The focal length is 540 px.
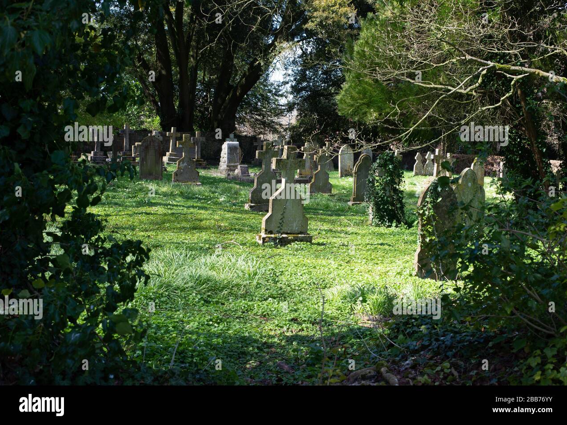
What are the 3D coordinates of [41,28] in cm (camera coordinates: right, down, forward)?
(-107, -81, 239)

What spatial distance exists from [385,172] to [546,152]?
405 centimetres

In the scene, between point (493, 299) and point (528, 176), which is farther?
point (528, 176)

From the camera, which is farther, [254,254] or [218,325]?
[254,254]

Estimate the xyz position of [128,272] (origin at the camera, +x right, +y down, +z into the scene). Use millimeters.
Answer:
(-1034, 400, 3612)

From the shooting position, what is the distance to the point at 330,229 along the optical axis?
12.0 m

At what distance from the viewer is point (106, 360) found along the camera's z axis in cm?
370

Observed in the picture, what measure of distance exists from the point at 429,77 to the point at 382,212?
25.5 feet

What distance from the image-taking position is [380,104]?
23.5 metres

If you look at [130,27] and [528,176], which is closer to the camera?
[130,27]

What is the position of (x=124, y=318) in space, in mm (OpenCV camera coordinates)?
(-873, 584, 2982)

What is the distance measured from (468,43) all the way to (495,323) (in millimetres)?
9833

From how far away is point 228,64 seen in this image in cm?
3151

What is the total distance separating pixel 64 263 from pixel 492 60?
38.6 ft

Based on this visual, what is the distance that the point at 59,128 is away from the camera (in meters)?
3.45

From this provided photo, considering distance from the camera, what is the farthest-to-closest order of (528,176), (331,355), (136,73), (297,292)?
(136,73), (528,176), (297,292), (331,355)

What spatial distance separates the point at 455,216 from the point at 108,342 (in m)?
6.26

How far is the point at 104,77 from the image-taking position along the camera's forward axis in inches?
142

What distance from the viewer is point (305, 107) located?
35.4 meters

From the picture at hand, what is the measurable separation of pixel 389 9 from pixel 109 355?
14.0 meters

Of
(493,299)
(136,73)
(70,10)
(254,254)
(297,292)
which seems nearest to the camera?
(70,10)

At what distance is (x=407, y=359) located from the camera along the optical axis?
4.87 meters

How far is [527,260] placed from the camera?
5.38m
